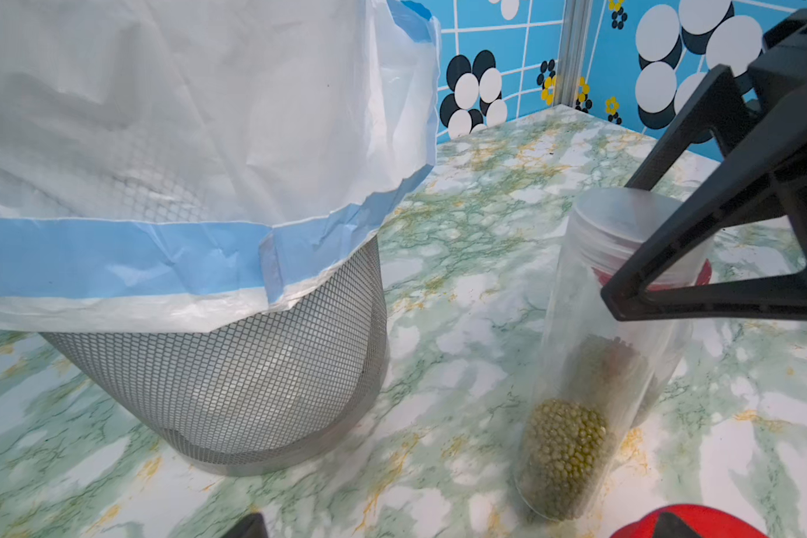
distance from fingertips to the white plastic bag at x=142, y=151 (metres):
0.144
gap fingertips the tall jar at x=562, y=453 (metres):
0.131
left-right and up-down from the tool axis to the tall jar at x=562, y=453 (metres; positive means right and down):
(0.060, 0.070)
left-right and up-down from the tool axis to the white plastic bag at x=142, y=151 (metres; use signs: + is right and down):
(-0.100, -0.074)
